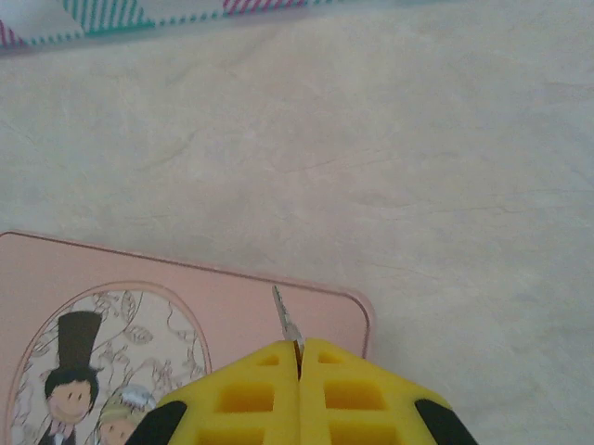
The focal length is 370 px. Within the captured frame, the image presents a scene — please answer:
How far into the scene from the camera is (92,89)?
1.227 feet

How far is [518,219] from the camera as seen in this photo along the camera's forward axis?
24.9 cm

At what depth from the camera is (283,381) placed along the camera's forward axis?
0.070 meters

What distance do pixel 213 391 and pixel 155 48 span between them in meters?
0.393

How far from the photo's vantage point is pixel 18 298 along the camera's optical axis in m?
0.212

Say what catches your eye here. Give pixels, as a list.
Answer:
- key (286,320)

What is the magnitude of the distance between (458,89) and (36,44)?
468mm

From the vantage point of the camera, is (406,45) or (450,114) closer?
(450,114)

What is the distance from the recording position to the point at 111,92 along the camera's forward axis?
0.367 m

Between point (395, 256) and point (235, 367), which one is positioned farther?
point (395, 256)

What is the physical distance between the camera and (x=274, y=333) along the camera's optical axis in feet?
0.570

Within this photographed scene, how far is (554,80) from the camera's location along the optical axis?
0.274 m

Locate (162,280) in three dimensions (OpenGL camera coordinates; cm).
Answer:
(-7.0, -3.0, -19.5)

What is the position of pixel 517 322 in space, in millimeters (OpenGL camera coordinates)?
(143, -63, -231)

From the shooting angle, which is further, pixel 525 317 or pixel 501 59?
pixel 501 59

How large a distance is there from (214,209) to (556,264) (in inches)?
9.76

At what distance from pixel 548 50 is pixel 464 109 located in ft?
0.267

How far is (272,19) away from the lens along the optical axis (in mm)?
358
